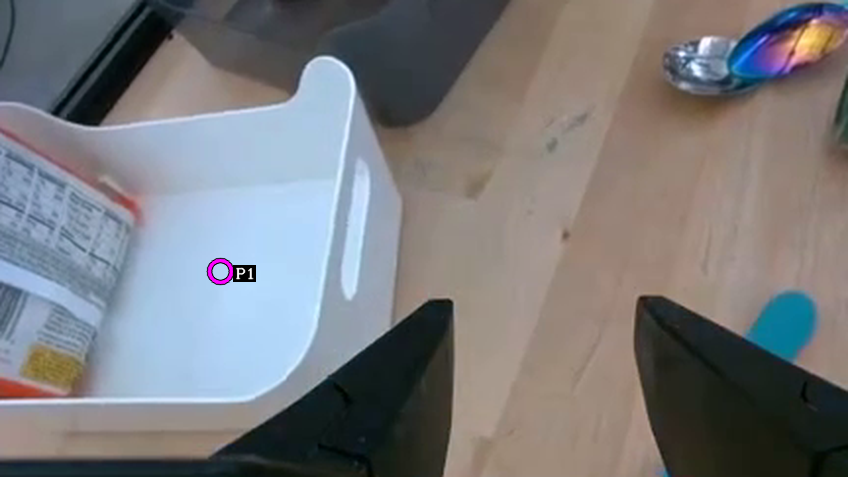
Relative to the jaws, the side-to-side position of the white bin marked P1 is 135 mm to the left.
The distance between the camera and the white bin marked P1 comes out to 304 mm.
